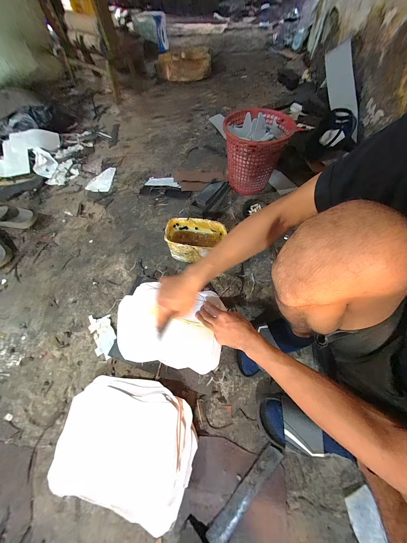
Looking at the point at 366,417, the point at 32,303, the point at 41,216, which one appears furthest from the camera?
the point at 41,216

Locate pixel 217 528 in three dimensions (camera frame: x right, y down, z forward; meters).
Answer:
(0.030, 0.551, 0.392)

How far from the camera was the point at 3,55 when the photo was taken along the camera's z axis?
4.386 feet

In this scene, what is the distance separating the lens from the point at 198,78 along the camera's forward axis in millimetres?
1424

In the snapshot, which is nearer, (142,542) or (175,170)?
(142,542)

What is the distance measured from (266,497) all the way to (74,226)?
1.067m

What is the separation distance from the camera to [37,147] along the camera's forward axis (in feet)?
3.286

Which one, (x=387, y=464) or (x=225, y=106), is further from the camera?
(x=225, y=106)

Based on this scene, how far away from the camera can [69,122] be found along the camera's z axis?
1.149 m

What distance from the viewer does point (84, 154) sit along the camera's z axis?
3.465 feet

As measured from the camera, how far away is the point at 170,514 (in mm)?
379

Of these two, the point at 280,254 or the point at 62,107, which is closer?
the point at 280,254

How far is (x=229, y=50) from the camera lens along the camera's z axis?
1775 mm

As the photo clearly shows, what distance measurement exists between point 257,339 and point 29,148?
145.8 cm

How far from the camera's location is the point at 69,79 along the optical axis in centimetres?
172.2

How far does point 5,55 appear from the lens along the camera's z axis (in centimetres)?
133.1

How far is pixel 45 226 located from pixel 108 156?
52.9cm

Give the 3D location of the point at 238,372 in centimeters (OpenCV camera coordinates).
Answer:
(10.1, 28.8, 52.3)

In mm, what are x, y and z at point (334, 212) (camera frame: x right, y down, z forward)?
(129, -58, 179)

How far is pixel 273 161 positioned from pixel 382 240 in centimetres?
68.9

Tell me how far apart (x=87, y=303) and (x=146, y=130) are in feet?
3.630

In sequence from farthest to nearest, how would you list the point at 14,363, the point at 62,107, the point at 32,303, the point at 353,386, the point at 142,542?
the point at 62,107 → the point at 32,303 → the point at 14,363 → the point at 142,542 → the point at 353,386

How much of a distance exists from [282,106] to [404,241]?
1.461m
